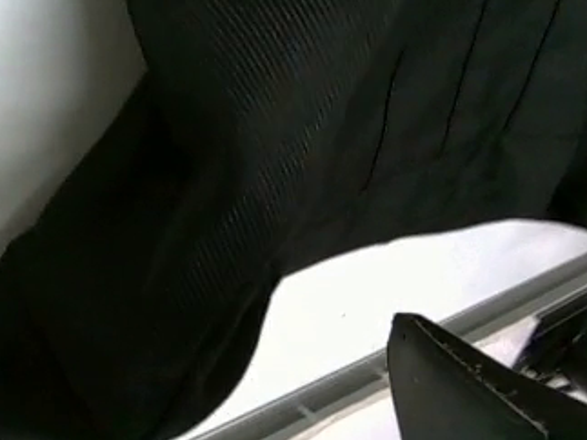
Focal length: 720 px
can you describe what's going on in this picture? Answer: a dark, ribbed piece of fabric fills much of the view, lying over or in front of a bright white surface. a grey strip runs diagonally across the lower right, with a dark pointed object in front of it. there's also some dark, shiny clutter at the right edge.
How far back from the lens is the clothing at 375,22? Answer: approximately 5.7 inches
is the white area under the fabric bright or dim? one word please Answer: bright
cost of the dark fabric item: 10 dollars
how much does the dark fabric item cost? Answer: it costs 10 dollars.
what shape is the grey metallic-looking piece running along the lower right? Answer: a long, straight strip
